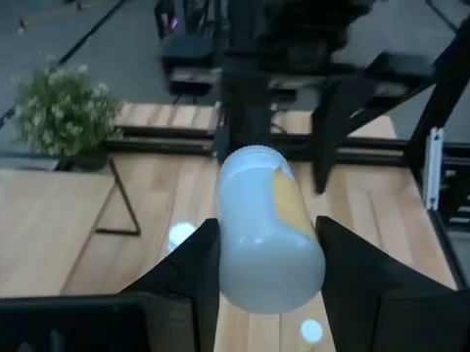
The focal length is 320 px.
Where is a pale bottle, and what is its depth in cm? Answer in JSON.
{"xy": [267, 230], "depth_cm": 8.6}
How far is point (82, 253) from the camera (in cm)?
37.9
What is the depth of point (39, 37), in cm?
323.0
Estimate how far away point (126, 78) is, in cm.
265.5
